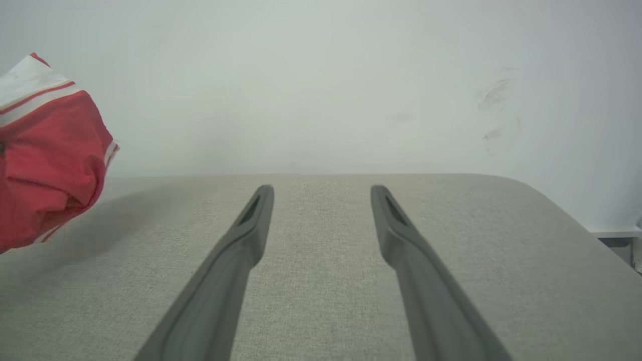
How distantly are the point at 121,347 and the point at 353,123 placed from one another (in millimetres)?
530

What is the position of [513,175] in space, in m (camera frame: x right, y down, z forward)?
(0.490, -0.005, 0.607)

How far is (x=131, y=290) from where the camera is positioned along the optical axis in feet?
0.817

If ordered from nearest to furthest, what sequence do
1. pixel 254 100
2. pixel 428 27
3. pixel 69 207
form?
pixel 69 207
pixel 428 27
pixel 254 100

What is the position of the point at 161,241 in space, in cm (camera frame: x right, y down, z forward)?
(-20.2, 8.3, 31.0)

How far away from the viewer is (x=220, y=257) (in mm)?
74

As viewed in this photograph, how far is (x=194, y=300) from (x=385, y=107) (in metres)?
0.560

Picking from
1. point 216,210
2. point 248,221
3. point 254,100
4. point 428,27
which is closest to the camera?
point 248,221

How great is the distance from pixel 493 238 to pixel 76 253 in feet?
1.718

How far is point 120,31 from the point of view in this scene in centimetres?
52.1

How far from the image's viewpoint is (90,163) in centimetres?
27.2

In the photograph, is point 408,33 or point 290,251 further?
point 408,33

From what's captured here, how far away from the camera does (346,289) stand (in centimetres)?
24.1

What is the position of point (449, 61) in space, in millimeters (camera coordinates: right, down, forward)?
(271, -241, 503)

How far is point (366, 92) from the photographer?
54.3cm

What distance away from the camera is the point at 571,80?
1.628 feet

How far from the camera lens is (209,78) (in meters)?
0.554

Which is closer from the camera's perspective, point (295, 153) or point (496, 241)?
point (496, 241)

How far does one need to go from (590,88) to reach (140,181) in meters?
0.969

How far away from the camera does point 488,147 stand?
578 millimetres

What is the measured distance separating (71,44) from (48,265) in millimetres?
549

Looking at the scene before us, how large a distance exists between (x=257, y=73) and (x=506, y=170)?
2.112 ft
